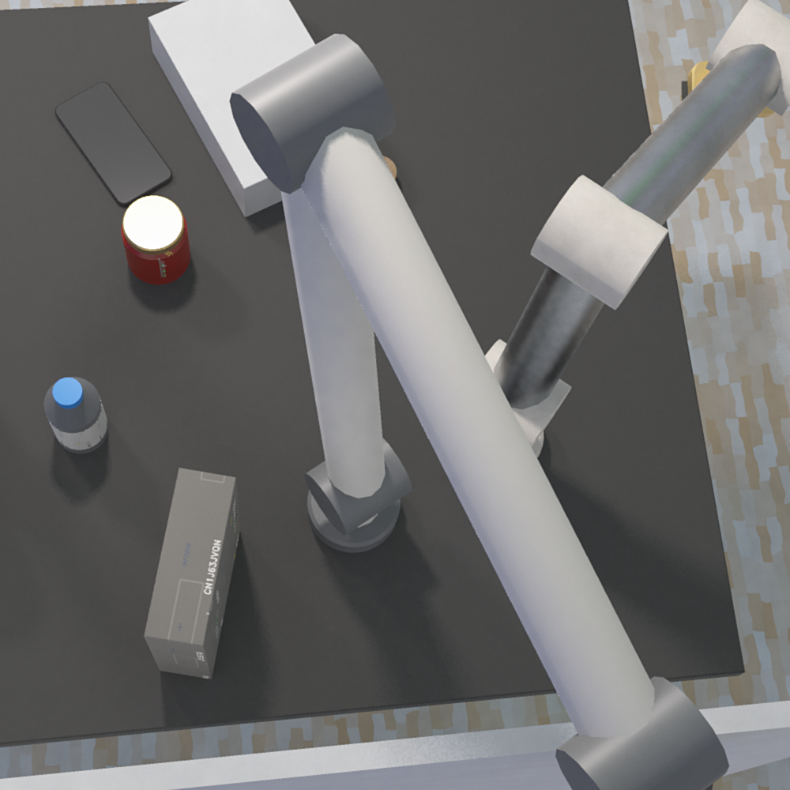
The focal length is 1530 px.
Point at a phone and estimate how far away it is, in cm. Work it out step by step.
Position in the image: (113, 144)
Endpoints: (88, 161), (138, 125)
Span in the image = sqrt((138 - 88)^2 + (161 - 125)^2) = 62 px
True span: about 7.5 cm
Distance from the camera = focal length * true span / span in the image = 1530 * 7.5 / 62 = 185.1 cm
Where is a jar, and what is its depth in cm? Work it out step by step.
Position in the image: (156, 240)
Endpoints: (124, 244), (187, 235)
Span in the image = sqrt((187 - 124)^2 + (244 - 235)^2) = 64 px
True span: about 6.9 cm
Distance from the camera = focal length * true span / span in the image = 1530 * 6.9 / 64 = 165.0 cm
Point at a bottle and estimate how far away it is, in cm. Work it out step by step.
Position in the image: (76, 415)
Endpoints: (51, 425), (101, 404)
Span in the image = sqrt((101 - 51)^2 + (425 - 404)^2) = 54 px
True span: about 5.6 cm
Distance from the camera = focal length * true span / span in the image = 1530 * 5.6 / 54 = 158.7 cm
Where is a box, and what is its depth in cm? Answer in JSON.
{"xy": [193, 573], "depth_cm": 143.9}
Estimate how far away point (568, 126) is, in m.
1.870
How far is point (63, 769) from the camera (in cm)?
246.4
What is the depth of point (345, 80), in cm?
100.7
